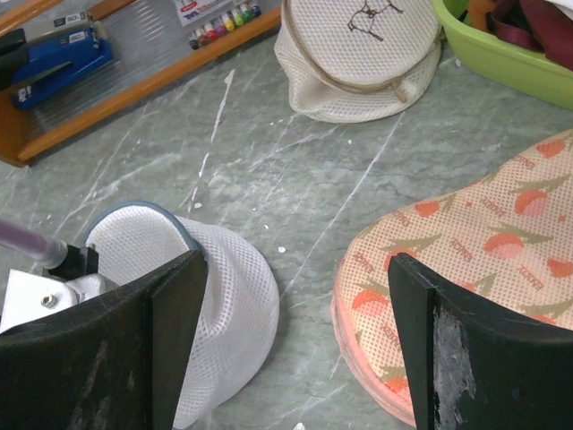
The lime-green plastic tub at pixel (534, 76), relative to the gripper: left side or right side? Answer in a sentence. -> Compared with the jaws, the lime-green plastic tub at pixel (534, 76) is off to the right.
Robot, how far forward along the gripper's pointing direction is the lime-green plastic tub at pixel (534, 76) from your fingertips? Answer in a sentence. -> The along-axis distance from the fingertips to the lime-green plastic tub at pixel (534, 76) works out to 0.219m.
